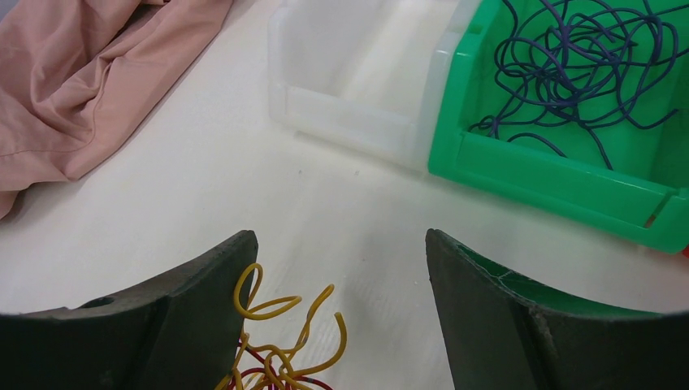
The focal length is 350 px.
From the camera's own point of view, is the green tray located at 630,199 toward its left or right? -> Right.
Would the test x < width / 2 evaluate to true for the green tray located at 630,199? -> No.
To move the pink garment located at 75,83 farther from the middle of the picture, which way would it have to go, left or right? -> Left.
